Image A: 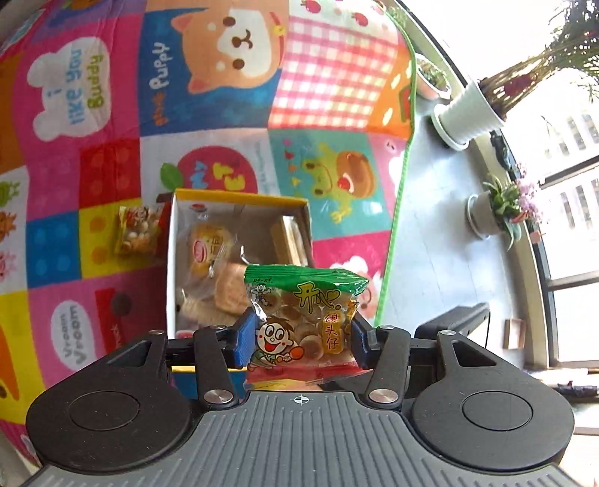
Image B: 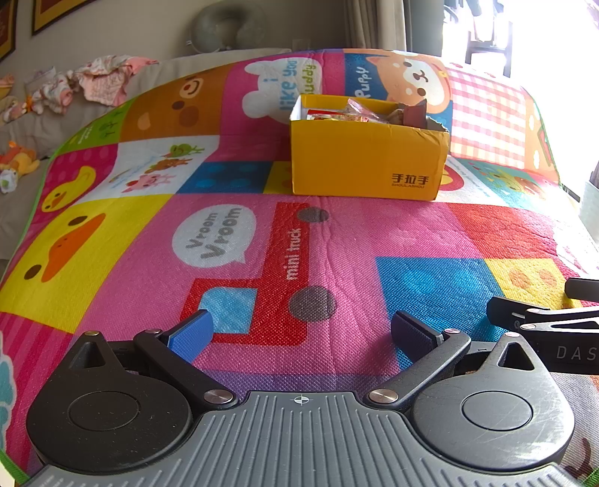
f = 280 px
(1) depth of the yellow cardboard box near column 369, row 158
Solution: 9.9 inches
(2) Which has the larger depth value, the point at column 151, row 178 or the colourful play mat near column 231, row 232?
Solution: the point at column 151, row 178
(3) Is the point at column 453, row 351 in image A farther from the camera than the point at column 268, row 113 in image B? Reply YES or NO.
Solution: NO
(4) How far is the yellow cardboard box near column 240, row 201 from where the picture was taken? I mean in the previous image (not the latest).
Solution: 12.4 inches
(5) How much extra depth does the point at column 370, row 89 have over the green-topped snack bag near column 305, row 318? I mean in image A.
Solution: 12.0 inches
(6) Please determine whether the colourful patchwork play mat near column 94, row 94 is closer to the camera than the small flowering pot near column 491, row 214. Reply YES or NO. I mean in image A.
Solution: YES
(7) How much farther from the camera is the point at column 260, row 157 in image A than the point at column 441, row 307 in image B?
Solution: 9.8 inches
